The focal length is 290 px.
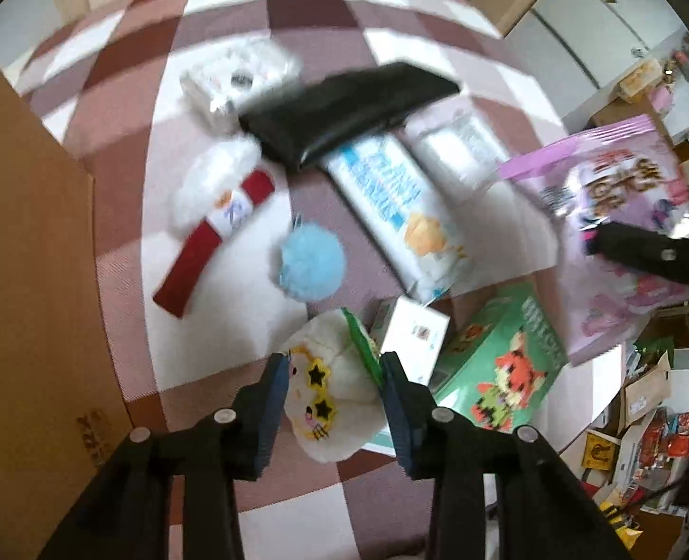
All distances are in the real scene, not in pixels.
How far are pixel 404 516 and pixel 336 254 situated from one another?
21.2 centimetres

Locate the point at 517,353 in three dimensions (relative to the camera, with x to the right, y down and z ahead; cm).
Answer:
(11.8, 4.9, 17.0)

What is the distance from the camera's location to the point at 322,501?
16.3cm

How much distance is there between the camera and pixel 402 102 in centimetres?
18.7

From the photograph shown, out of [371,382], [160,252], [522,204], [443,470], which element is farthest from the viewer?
[522,204]

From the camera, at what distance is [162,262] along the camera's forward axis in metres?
0.165

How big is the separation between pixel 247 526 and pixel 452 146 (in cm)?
34.9

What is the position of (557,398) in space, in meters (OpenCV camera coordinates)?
(0.224, 0.121, 0.227)

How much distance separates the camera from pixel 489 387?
0.162m

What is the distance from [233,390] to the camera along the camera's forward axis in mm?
164

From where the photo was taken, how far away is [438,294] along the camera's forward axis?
0.664ft

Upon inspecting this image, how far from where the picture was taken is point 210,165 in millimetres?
158

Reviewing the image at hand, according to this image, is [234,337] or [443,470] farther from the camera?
[234,337]

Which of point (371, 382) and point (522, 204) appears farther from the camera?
point (522, 204)

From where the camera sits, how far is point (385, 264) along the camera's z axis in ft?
0.661

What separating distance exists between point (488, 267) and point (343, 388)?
17.0cm

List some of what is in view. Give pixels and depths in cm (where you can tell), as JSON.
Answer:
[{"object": "box", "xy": [24, 271]}, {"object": "plush toy", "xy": [327, 394]}, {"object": "pompom", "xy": [313, 262], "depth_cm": 17.4}]

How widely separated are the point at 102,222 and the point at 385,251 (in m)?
0.210
